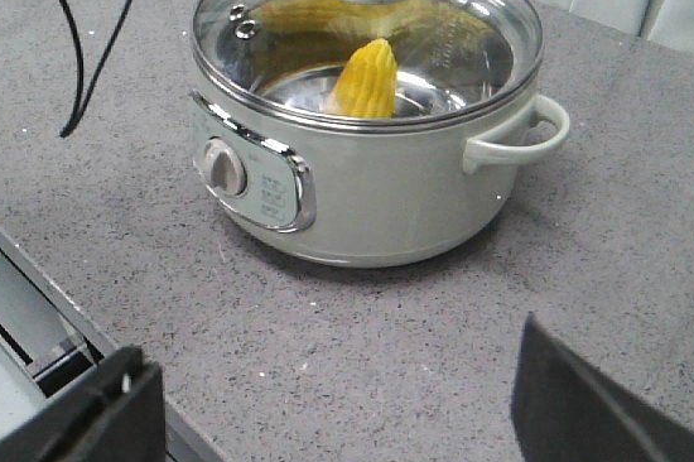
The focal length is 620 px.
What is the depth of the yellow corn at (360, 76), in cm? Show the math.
Real size ~ 4.3 cm
Edge pixels: (339, 75), (395, 79)
Size in the image = sqrt((395 - 339)**2 + (79 - 75)**2) = 56 px
Distance = focal length * real size / size in the image = 620 * 4.3 / 56 = 47.6 cm
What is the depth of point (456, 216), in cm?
40.5
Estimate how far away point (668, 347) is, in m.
0.404
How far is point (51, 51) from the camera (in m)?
0.661
